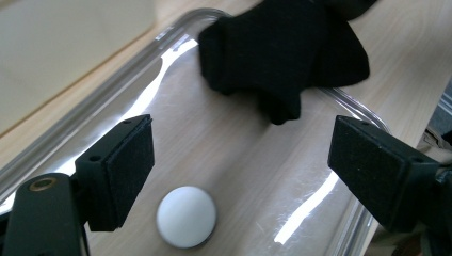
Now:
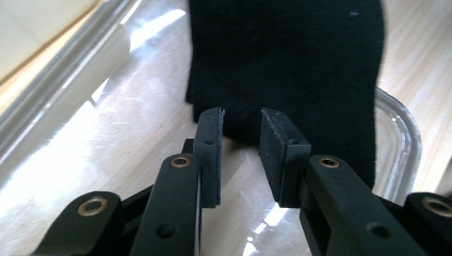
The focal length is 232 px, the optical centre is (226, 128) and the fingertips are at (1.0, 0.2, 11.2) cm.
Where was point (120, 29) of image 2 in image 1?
[160, 54]
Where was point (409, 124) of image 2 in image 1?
[379, 125]
